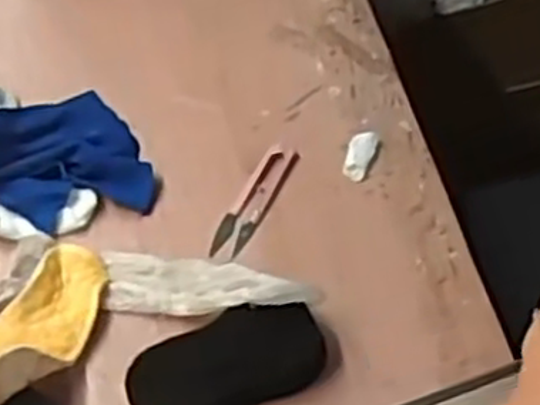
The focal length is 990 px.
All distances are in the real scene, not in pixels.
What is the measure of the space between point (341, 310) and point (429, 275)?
2.59 inches

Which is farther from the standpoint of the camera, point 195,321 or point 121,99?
point 121,99

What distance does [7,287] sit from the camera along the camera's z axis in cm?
69.0

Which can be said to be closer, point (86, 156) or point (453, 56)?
point (86, 156)

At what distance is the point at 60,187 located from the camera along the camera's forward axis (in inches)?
28.50

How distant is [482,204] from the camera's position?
2.394ft

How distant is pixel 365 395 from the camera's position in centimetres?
63.8

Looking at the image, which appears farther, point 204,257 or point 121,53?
point 121,53

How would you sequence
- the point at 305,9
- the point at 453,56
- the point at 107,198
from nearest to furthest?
the point at 107,198 < the point at 305,9 < the point at 453,56

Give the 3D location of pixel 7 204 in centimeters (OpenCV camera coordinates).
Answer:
(-19.2, 0.2, 73.1)

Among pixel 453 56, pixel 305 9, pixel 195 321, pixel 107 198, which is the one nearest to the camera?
pixel 195 321

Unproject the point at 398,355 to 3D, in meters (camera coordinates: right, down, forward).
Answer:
(0.085, 0.102, 0.650)

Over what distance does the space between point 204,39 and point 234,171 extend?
0.432ft

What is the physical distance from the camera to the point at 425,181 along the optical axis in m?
0.72

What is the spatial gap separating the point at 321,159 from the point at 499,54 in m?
0.73

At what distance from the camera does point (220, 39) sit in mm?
809

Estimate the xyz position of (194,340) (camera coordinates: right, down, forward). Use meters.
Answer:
(-0.049, 0.089, 0.638)

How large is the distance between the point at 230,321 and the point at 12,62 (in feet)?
1.03

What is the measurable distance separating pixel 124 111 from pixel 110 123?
0.064ft

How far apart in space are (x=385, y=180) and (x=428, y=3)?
0.51 m

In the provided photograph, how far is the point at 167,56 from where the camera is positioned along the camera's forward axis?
80.4 cm

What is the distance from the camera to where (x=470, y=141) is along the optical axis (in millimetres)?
1469

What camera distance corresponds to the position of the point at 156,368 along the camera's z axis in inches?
24.97
